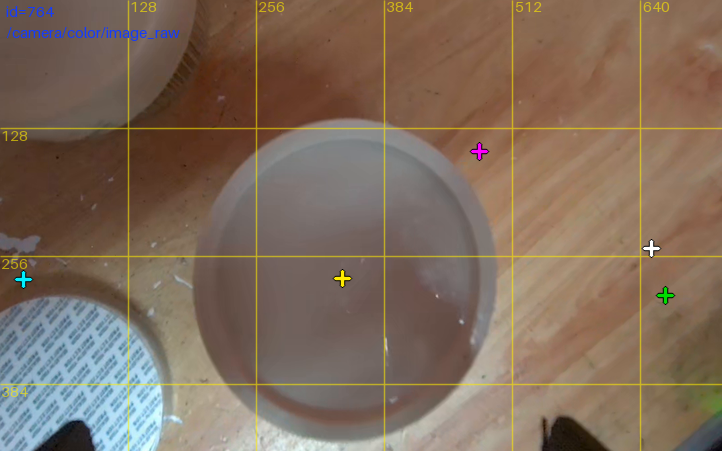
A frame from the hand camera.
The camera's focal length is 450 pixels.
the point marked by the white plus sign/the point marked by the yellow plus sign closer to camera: the point marked by the yellow plus sign
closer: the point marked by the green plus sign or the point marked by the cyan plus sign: the point marked by the cyan plus sign
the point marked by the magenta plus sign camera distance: 20.4 centimetres
